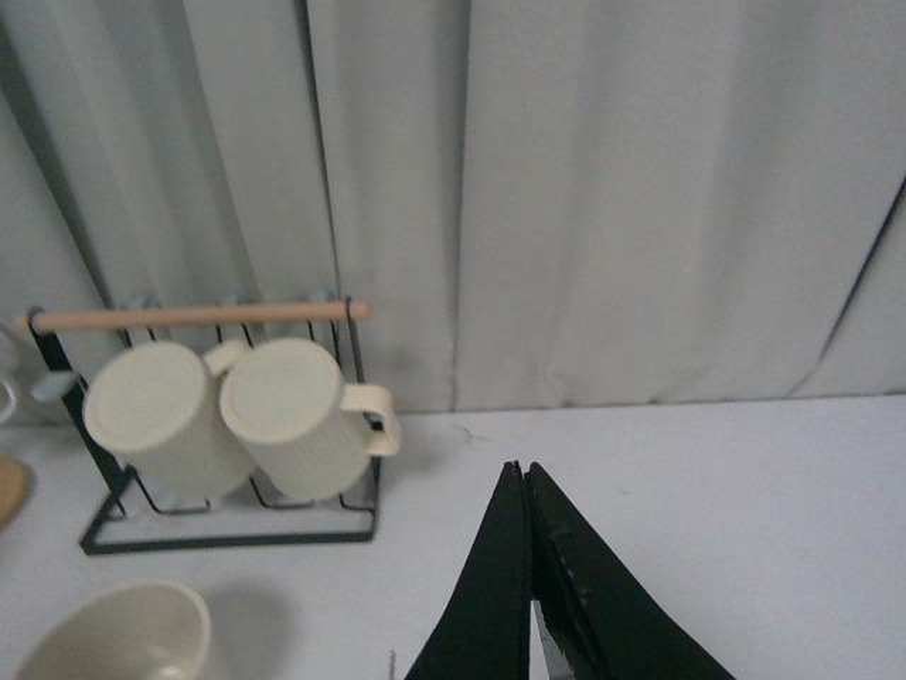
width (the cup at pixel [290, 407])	3 in
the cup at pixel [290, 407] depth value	13 in
